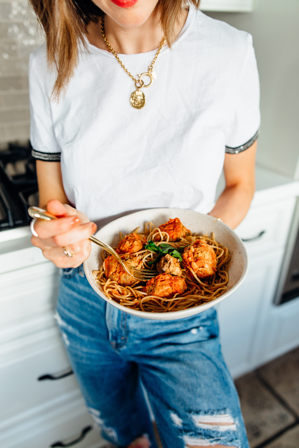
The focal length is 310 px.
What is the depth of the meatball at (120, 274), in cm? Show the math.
Endpoints: (103, 266), (142, 266)
Physical size ≈ 7.7 cm
Apparent size = 142 − 103 = 39 px
Distance from the camera = focal length × physical size / apparent size = 310 × 7.7 / 39 = 61.2 cm
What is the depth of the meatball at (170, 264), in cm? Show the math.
Endpoints: (156, 266), (180, 266)
Physical size ≈ 4.5 cm
Apparent size = 180 − 156 = 24 px
Distance from the camera = focal length × physical size / apparent size = 310 × 4.5 / 24 = 58.1 cm
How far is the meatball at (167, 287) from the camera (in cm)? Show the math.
Endpoints: (147, 282), (186, 289)
Physical size ≈ 7.6 cm
Apparent size = √((186 − 147)² + (289 − 282)²) = 40 px
Distance from the camera = focal length × physical size / apparent size = 310 × 7.6 / 40 = 58.9 cm
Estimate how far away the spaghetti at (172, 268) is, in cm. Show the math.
Endpoints: (92, 272), (227, 272)
Physical size ≈ 25.7 cm
Apparent size = 227 − 92 = 135 px
Distance from the camera = focal length × physical size / apparent size = 310 × 25.7 / 135 = 59.0 cm
